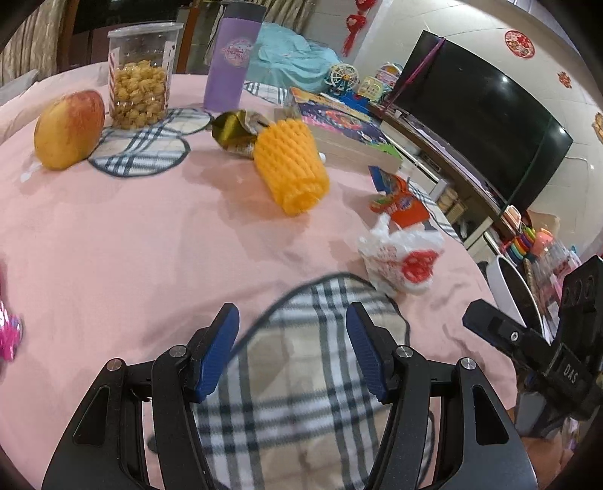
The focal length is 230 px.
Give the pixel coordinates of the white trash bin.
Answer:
(514, 292)

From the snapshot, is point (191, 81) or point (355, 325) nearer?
point (355, 325)

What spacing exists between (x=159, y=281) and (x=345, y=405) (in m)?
0.141

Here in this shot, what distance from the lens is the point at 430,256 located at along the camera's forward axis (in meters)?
0.156

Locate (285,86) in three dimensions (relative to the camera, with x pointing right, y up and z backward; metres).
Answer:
(-0.038, 1.203, -1.424)

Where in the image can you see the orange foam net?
(290, 166)

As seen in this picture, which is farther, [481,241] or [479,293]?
[481,241]

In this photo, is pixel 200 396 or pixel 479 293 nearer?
pixel 200 396

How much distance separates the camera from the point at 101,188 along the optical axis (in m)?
0.151

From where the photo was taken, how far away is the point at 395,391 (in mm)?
61

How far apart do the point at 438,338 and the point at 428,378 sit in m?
0.151

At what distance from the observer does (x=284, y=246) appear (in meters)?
0.181

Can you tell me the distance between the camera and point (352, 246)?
20.9 centimetres

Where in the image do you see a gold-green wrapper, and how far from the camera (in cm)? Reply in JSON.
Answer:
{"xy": [236, 130], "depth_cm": 18.9}

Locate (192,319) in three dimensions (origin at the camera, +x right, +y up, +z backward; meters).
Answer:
(-0.058, -0.041, -0.123)

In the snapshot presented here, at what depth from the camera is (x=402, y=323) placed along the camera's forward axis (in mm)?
169

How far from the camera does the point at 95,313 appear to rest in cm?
9.9

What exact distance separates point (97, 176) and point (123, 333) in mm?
156

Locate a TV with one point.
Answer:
[482, 113]

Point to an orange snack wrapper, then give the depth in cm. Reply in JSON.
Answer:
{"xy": [400, 202], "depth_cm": 24.3}

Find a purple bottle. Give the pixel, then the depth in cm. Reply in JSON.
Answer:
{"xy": [232, 57], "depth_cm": 24.5}

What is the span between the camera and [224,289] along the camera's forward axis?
0.467 feet

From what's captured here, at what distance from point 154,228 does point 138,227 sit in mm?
14
